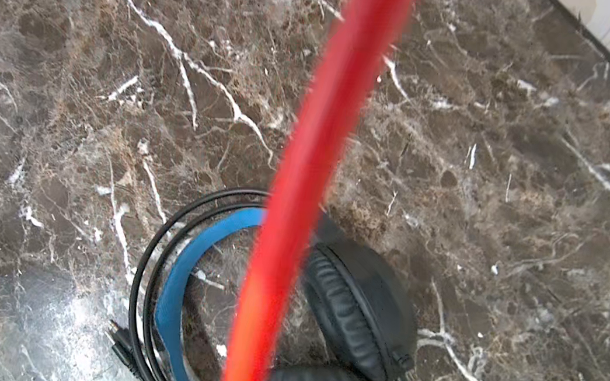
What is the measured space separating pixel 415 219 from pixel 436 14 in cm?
23.0

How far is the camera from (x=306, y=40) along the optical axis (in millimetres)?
439

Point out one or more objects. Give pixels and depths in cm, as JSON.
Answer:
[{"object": "black headphones", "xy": [347, 320], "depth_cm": 25.8}]

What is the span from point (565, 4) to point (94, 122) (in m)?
0.56

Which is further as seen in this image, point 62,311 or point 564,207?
point 564,207

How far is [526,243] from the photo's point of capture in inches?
15.17

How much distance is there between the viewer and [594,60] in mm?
457

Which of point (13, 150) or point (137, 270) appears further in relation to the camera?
point (13, 150)

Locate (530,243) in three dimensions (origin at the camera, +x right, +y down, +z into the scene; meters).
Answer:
(0.204, 0.046, 0.386)

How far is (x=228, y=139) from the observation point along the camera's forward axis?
394 mm

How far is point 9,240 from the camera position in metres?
0.34

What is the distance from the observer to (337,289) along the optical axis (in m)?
0.27

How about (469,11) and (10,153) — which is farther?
(469,11)

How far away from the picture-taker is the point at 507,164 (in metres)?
0.41

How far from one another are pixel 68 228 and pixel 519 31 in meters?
0.51

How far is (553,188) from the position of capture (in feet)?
1.33

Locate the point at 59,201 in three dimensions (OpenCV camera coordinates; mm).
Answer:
(-242, 10, 360)

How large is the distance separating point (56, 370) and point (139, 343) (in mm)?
84
